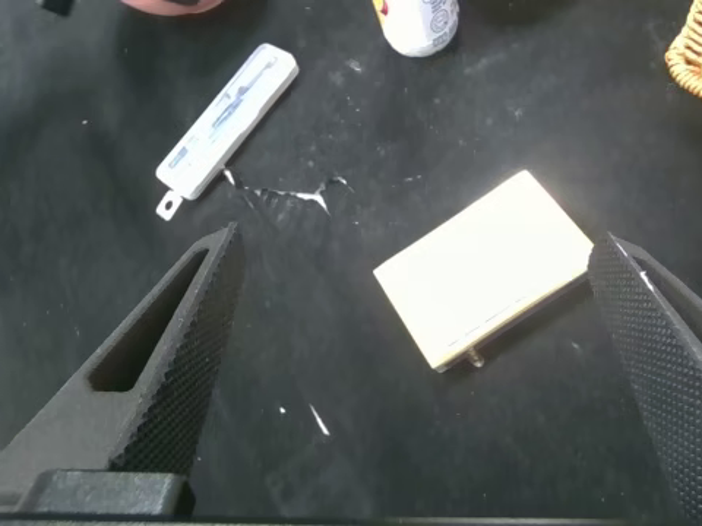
camera to the point at (227, 86) distance pls Answer: 0.355 meters.
Work out how far the point at (171, 140) is from the camera's viewpoint. Answer: 0.371 meters.
Is the point at (287, 193) nearer than 0.4 meters to the camera or not? Return a boolean. Answer: True
camera to the point at (386, 291) distance pls Answer: 0.246 meters.
Which one is more distant from the lens: the point at (240, 222) or the point at (111, 31)? Answer: The point at (111, 31).
depth from camera for the point at (144, 69) Answer: 0.413 meters.
